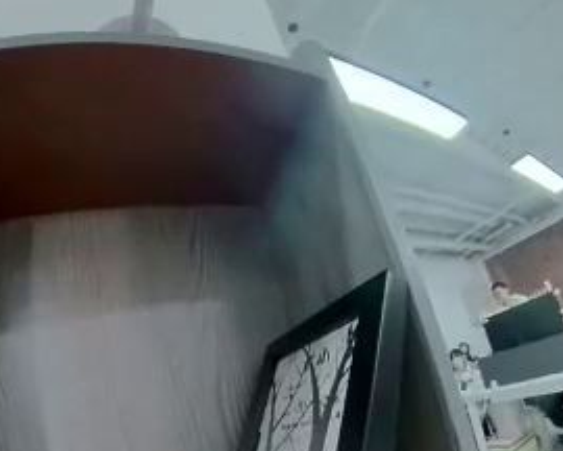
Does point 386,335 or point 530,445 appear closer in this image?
point 386,335

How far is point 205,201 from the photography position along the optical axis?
0.28m

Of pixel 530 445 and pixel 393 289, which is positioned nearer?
pixel 393 289

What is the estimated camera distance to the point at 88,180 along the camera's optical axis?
22.4 cm

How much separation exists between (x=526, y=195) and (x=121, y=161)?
472.2 cm

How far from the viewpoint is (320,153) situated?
21.0cm

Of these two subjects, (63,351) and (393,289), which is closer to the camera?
(393,289)

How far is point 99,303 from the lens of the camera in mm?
208

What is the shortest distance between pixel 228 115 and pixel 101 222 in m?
0.12

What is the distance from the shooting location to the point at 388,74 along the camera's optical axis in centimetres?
215.2

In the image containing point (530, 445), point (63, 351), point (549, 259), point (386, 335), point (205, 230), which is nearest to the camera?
point (386, 335)

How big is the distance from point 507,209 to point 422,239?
4.184ft

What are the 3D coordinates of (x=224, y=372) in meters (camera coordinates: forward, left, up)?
(0.205, 0.044, -0.099)

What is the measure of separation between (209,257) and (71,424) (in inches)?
5.99

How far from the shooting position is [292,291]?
24.6cm

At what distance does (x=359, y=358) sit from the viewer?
11.0 centimetres

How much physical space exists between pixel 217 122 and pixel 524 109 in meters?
3.25

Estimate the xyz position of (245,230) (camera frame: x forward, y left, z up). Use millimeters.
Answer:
(281, 31, -4)

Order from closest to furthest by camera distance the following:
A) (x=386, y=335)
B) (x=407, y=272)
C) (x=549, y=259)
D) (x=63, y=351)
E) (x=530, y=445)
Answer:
(x=386, y=335) → (x=407, y=272) → (x=63, y=351) → (x=530, y=445) → (x=549, y=259)

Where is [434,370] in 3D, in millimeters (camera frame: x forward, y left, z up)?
(114, -66, -59)

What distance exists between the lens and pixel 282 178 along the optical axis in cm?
26.0

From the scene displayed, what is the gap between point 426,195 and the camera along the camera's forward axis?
339.1cm

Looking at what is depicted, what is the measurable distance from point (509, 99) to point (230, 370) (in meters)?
3.10
